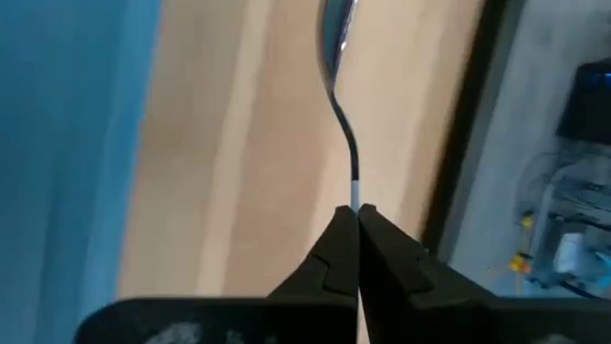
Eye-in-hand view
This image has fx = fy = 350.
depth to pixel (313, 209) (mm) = 192
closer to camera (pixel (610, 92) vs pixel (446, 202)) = pixel (446, 202)
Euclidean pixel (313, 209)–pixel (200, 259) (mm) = 63
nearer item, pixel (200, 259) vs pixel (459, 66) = pixel (200, 259)
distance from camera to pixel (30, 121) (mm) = 116
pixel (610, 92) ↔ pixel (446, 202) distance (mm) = 2795
